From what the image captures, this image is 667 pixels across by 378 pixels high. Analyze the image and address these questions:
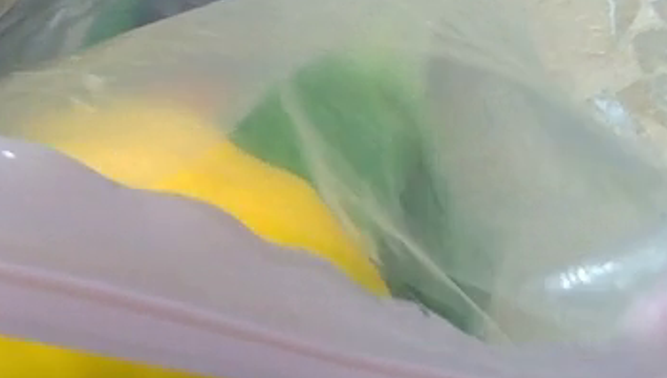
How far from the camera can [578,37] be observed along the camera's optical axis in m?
0.324

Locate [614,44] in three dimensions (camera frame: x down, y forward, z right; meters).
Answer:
(-0.052, 0.323, 0.099)

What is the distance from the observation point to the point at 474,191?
0.309 m

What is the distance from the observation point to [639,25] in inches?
12.71

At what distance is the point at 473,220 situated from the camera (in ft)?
1.006

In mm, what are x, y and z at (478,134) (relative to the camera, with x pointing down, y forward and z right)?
(-20, 312, 50)

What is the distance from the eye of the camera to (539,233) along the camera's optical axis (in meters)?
0.309

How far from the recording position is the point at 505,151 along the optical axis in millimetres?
312

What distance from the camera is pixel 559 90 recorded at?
321 millimetres

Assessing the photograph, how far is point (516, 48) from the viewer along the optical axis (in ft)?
1.066

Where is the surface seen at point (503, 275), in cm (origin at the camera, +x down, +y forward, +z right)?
(3.0, 30.4, 5.7)

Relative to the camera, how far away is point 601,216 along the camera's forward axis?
309 mm
